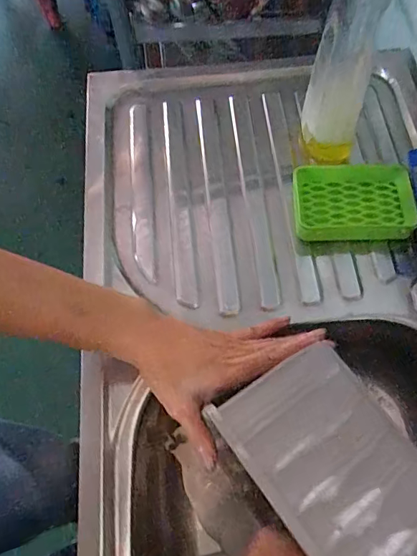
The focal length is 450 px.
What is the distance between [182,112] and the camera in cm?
57.3

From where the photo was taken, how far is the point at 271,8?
75.6 centimetres

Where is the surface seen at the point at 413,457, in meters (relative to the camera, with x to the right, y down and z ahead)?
(0.145, 0.127, 0.311)

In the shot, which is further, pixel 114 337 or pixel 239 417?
pixel 114 337

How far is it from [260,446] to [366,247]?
0.803 feet

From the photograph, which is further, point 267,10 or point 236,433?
point 267,10

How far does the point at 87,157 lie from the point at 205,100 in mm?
163

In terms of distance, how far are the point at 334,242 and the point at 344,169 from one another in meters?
0.08

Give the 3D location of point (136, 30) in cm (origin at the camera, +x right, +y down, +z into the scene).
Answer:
(-12.4, -43.5, 80.0)

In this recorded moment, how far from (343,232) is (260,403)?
0.21m

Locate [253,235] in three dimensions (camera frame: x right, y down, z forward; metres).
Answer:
(0.050, -0.047, 0.492)

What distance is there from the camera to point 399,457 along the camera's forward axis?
12.24 inches

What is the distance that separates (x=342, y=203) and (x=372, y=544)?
0.30 m

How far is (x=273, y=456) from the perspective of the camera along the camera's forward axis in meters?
0.30

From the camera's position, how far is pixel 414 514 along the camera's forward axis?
0.967 ft

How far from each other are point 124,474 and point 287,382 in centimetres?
17.7

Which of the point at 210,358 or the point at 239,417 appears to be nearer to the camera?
the point at 239,417

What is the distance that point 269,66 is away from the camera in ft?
1.83

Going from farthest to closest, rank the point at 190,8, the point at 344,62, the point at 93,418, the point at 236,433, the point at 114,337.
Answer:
the point at 190,8 → the point at 93,418 → the point at 344,62 → the point at 114,337 → the point at 236,433

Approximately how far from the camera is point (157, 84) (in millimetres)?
561

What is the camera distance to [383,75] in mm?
526

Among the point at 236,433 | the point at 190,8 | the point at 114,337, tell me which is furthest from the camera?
the point at 190,8

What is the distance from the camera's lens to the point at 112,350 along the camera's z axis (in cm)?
35.3
